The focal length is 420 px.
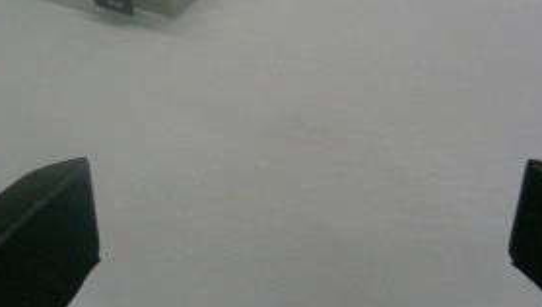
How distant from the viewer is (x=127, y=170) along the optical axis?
0.19m

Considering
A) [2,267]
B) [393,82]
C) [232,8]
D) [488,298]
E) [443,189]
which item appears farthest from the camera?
[232,8]

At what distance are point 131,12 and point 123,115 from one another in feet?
0.24

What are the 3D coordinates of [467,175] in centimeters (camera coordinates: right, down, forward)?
(8.5, 1.0, 18.4)

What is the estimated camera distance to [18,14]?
10.33 inches

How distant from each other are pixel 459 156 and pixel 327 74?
0.250 feet

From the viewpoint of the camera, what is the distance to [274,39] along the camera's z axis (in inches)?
9.43

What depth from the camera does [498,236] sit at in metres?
0.17

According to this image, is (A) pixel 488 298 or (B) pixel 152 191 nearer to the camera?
(A) pixel 488 298

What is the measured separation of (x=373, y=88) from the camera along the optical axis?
0.21 meters

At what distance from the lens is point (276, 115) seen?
0.21 m

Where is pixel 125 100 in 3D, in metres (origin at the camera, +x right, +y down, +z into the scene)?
(-0.075, -0.028, 0.216)

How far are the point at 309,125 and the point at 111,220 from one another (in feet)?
0.32

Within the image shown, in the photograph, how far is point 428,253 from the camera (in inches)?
6.45

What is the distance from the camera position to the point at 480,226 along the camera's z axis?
0.17 meters

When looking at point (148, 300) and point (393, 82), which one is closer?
point (148, 300)

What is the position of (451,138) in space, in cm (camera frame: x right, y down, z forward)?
(8.3, -0.7, 19.6)

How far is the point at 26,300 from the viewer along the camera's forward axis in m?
0.07

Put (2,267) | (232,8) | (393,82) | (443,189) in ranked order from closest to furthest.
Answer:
1. (2,267)
2. (443,189)
3. (393,82)
4. (232,8)

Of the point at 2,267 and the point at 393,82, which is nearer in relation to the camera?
the point at 2,267

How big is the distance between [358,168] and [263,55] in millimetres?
86

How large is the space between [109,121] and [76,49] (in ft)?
0.21
